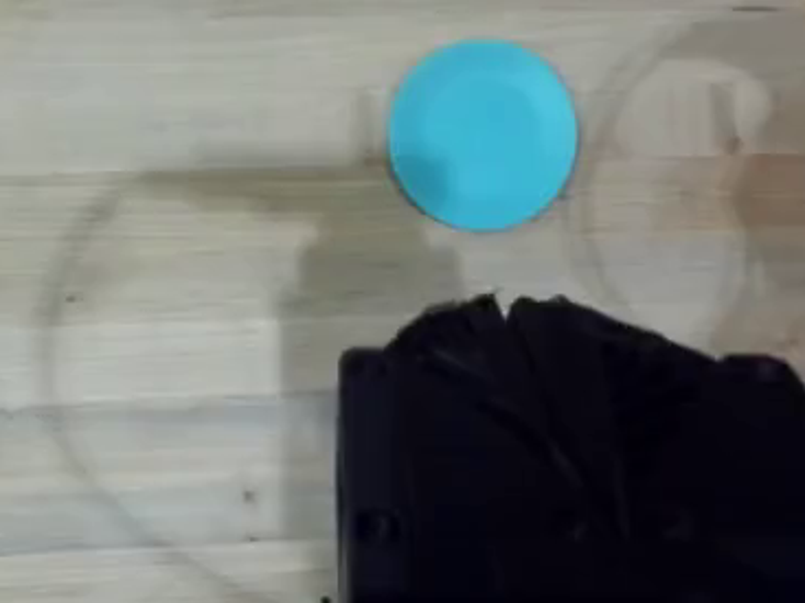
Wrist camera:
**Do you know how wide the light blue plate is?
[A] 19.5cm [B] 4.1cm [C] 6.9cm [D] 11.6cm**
D

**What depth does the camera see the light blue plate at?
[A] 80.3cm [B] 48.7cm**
B

